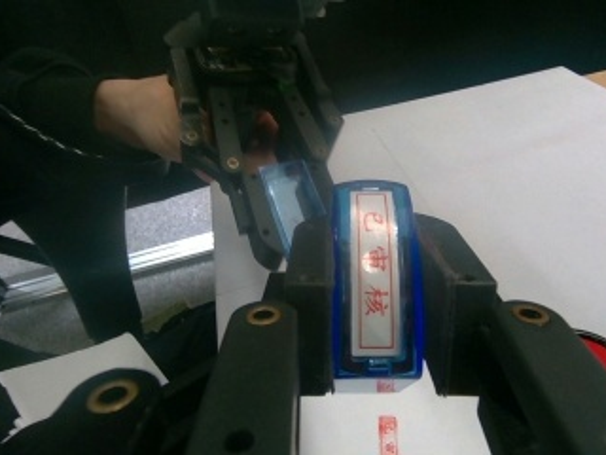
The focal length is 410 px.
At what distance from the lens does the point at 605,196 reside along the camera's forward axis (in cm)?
34.4

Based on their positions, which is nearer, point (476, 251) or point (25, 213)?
point (476, 251)

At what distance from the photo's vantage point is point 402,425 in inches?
9.19

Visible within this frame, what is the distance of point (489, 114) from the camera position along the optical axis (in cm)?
47.3

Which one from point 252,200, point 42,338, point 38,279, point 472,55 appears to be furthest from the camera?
point 38,279

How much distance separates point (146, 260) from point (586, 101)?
1420 millimetres

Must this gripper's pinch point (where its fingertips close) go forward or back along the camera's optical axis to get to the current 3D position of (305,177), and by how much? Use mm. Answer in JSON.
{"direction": "forward", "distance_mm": 85}

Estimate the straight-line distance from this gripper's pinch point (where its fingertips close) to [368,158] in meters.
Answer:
0.351

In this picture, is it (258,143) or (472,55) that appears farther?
(472,55)

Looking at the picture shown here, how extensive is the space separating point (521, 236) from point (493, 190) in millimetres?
64

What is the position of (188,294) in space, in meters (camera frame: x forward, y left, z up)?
(1.381, 0.373, -0.221)

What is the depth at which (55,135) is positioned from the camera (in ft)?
0.979

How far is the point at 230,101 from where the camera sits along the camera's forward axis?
0.202m

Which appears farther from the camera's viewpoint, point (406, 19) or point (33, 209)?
point (406, 19)

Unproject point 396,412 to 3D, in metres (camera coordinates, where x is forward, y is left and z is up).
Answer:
(0.240, -0.056, -0.110)

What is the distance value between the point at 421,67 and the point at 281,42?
861mm

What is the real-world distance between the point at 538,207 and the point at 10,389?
1.351ft

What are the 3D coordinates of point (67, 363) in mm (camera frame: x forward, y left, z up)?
(297, 164, -94)

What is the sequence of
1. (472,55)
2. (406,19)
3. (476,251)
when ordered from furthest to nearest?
(472,55) → (406,19) → (476,251)

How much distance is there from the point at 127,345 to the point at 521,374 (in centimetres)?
33.3

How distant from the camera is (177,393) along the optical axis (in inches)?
2.63

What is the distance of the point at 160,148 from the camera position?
0.879 ft

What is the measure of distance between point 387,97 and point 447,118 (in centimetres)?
53.4

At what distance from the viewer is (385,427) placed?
235 mm

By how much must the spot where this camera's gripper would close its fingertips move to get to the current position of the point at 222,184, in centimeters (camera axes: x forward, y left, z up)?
(8.2, 5.4, 2.8)

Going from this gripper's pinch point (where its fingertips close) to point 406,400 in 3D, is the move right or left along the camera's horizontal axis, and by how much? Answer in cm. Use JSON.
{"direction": "right", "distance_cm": 4.5}

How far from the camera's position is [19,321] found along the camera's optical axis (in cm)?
140.1
